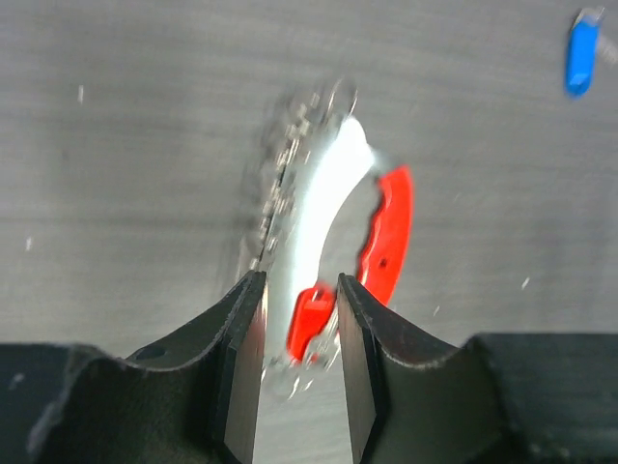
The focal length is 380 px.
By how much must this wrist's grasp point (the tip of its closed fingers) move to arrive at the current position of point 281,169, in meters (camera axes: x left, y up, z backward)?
(0.012, 0.053, -0.057)

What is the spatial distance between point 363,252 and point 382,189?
0.130ft

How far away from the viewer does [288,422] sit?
235 mm

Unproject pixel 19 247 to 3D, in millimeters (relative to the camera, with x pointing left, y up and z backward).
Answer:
(133, -6, -172)

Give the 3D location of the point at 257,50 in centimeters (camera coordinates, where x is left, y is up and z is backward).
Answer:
(2.7, 9.3, -19.1)

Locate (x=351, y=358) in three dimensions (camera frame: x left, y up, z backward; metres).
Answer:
(-0.011, -0.034, -0.103)

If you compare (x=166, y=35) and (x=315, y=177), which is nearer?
(x=166, y=35)

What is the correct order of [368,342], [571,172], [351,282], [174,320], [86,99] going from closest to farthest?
1. [368,342]
2. [351,282]
3. [86,99]
4. [174,320]
5. [571,172]

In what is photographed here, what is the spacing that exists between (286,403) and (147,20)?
0.220 m

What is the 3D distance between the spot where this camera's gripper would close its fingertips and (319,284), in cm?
7.7

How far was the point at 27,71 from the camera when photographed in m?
0.162

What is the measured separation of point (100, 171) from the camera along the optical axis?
0.177 metres

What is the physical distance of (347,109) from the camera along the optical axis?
213 millimetres

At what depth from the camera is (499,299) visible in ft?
0.907

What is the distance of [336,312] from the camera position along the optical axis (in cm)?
23.2

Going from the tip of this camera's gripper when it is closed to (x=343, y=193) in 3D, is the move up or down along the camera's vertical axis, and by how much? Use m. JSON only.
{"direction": "up", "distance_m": 0.041}

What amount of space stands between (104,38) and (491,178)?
0.779ft

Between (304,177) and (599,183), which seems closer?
(304,177)

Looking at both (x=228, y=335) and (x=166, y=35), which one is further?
(x=166, y=35)

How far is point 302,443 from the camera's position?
0.242 meters

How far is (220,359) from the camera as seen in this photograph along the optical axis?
7.2 centimetres

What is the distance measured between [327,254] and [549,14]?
21.7 cm

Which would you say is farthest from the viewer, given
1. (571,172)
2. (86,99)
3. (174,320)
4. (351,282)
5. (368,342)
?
(571,172)

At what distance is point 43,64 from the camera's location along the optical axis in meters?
0.163

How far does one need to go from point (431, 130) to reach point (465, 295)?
11.6cm

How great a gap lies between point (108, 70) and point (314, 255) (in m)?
0.138

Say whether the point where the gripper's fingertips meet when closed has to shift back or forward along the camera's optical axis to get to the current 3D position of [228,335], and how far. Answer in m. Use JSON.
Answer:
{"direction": "back", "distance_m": 0.064}
